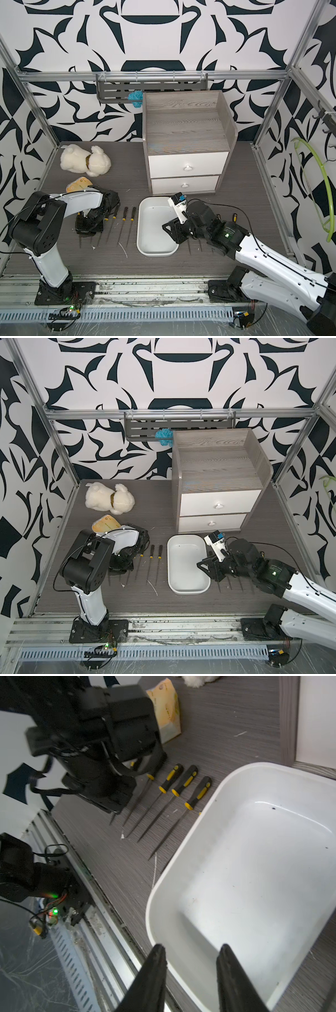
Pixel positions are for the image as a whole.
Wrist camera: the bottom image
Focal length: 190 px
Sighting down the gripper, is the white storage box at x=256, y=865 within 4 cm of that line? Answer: No
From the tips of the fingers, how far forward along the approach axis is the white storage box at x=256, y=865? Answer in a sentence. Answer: The remaining forward travel before the fingers are even with the white storage box at x=256, y=865 is 15.1 cm.
